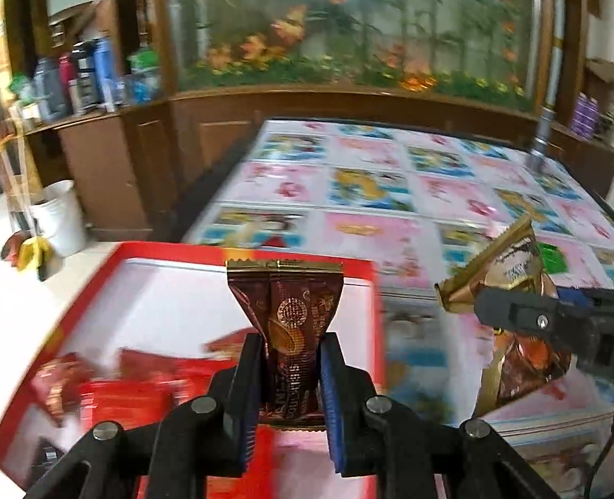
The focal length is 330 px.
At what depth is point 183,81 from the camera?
4.313ft

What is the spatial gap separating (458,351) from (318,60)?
1.377 m

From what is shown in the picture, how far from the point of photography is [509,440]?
0.177 metres

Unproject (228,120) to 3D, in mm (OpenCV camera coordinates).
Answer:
(-349, -586, 1368)

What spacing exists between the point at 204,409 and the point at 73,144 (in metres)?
1.738

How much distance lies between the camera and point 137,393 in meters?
0.167

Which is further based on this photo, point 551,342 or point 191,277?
point 191,277

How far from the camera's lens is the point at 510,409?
20.0 centimetres

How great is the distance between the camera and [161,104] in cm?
129.2

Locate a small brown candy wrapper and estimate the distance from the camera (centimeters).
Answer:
(287,313), 10.9 centimeters

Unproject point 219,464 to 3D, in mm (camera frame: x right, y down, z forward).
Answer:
(-20, 51, 63)

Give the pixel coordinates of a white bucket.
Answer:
[59,215]

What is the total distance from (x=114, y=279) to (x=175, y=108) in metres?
1.310

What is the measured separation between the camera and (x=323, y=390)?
3.74 inches

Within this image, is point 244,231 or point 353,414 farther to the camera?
point 244,231

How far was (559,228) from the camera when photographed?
0.418m

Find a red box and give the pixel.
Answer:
[93, 281]

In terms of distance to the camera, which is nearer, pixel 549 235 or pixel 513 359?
pixel 513 359

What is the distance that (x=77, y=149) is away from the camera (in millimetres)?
1288

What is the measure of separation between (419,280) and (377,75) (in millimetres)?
1279
